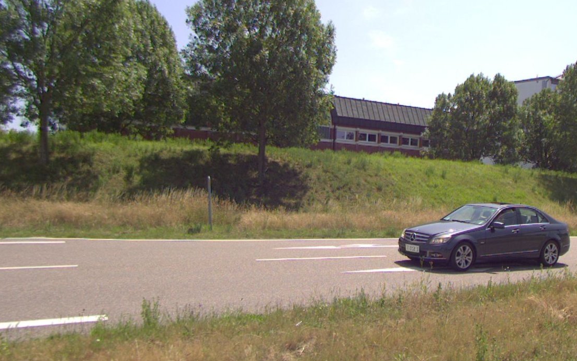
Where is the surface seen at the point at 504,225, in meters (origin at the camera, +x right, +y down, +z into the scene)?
(4.87, 0.98, 11.11)

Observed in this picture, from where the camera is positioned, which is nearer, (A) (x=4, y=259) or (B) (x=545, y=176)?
(A) (x=4, y=259)

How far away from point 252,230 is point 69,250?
19.4ft

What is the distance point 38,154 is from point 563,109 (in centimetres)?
3483

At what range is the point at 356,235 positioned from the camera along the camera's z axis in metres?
16.1

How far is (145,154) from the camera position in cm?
2734

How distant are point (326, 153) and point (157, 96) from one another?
11.0 meters

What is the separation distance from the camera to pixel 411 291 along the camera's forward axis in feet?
21.3

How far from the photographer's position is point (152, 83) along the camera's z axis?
3757 centimetres

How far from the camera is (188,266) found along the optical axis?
955 centimetres

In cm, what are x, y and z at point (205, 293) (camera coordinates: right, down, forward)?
(-116, 155, 745)

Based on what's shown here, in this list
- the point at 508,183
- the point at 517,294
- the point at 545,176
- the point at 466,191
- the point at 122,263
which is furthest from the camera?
the point at 545,176

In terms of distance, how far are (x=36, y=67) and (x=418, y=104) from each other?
128ft

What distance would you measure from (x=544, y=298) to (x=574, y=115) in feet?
120

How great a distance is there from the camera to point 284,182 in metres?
27.9

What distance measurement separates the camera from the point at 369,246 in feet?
43.6

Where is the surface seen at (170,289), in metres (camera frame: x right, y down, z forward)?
(-1.70, 1.54, 7.74)

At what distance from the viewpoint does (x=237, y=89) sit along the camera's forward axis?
78.1ft

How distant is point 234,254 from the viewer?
11.1 meters

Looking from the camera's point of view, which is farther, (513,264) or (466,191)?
(466,191)

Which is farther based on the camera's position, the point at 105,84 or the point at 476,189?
the point at 476,189

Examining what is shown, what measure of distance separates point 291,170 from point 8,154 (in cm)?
1335

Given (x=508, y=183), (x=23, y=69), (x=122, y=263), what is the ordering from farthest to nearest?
(x=508, y=183) → (x=23, y=69) → (x=122, y=263)
